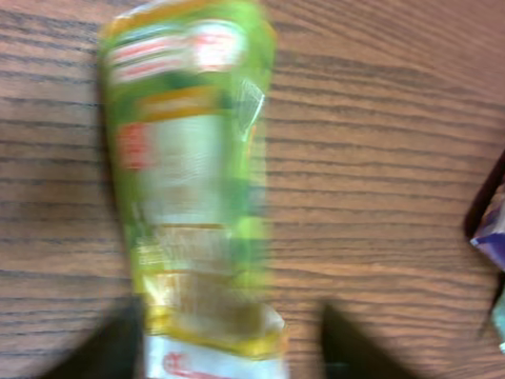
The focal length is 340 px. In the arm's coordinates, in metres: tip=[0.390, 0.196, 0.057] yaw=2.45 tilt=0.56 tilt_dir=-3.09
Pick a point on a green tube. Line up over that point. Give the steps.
Green tube: pixel (193, 180)
Spot straight below the gripper: (206, 293)
Gap right in the image ≈ -0.004 m
Gap up in the image ≈ 0.037 m
Image right, in the arm's axes = (cos(yaw), sin(yaw)) = (cos(2.45), sin(2.45)) = (-0.770, 0.638)
Image up, in the arm's axes = (-sin(yaw), cos(yaw)) = (-0.638, -0.770)
Move = gap right * image right + gap up * image up = -0.004 * (-0.770, 0.638) + 0.037 * (-0.638, -0.770) = (-0.021, -0.031) m
Target = tip + move = (0.390, 0.196) + (-0.021, -0.031) = (0.369, 0.165) m
Distance to move = sqrt((-0.021)^2 + (-0.031)^2) = 0.037 m
Lined up before moving (within 0.02 m)? 0.037 >= 0.02, so no
